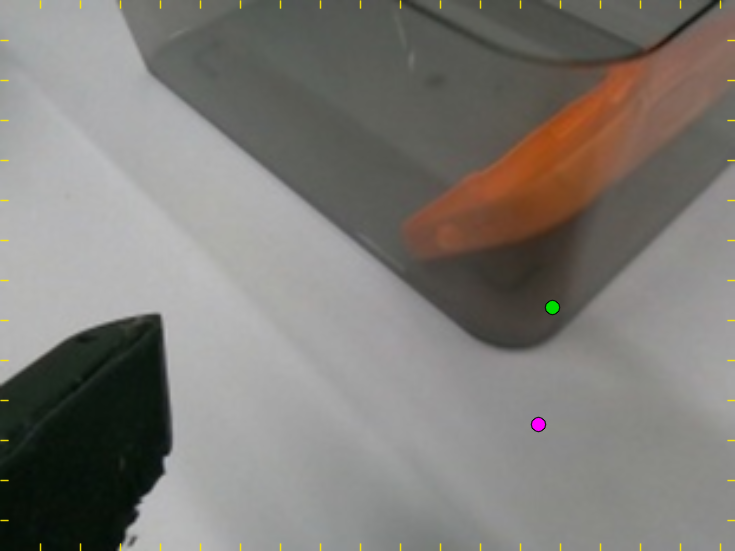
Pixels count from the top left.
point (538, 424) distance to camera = 16.6 cm
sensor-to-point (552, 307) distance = 17.4 cm
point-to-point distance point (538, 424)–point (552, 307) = 3.4 cm
